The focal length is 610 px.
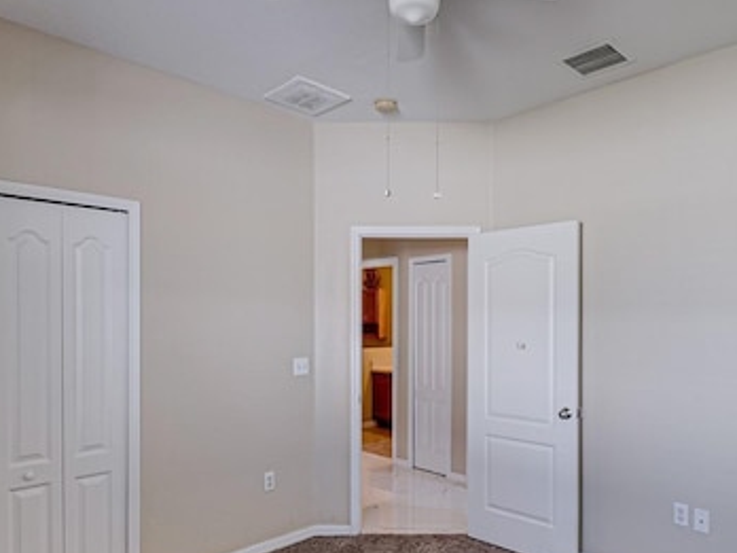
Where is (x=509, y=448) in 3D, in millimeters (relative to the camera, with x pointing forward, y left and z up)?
(3716, -889, -1081)

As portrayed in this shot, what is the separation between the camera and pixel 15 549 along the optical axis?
8.94 ft

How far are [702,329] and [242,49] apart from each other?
2.65 m

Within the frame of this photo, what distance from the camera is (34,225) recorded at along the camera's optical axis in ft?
9.52

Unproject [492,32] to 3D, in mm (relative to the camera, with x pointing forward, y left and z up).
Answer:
(2886, -571, 1089)

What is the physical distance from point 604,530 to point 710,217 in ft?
5.87

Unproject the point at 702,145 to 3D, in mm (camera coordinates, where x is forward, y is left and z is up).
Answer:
(3063, -1672, 645)

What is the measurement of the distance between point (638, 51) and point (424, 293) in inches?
125

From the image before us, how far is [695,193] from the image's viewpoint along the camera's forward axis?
3.07 meters

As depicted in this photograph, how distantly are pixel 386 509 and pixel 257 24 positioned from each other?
342 cm

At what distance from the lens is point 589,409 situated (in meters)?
3.43

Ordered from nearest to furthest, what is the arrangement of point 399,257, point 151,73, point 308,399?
point 151,73, point 308,399, point 399,257

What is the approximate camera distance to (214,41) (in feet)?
10.1

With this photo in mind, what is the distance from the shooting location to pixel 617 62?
318cm

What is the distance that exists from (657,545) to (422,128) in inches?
112

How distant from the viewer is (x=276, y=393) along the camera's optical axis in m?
3.84

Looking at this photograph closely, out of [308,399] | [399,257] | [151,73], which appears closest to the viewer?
[151,73]

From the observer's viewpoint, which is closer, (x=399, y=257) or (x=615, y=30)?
(x=615, y=30)

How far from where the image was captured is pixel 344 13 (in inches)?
109

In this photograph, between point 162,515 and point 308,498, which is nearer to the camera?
point 162,515

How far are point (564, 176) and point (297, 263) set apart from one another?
1737mm

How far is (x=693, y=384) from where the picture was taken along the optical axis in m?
2.98

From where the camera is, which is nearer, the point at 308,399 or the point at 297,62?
the point at 297,62
